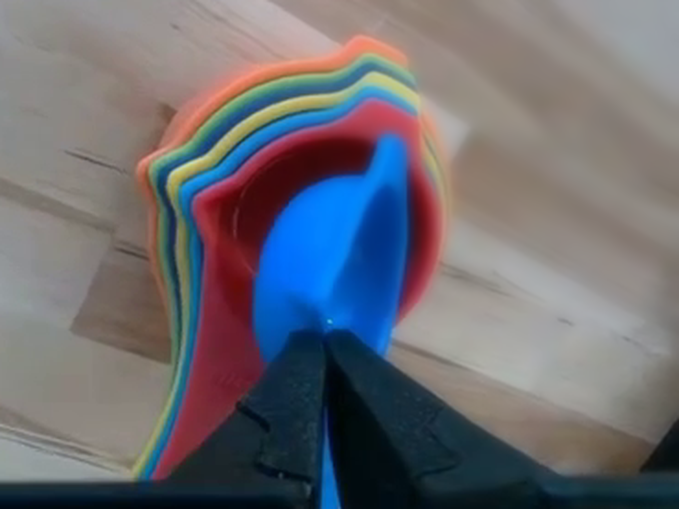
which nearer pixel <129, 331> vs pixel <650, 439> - pixel <129, 331>
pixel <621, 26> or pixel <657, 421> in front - pixel <621, 26>
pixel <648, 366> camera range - 32 cm
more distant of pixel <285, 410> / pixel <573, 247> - pixel <573, 247>
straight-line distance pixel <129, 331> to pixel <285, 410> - 16 cm
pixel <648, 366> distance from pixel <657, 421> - 4 cm
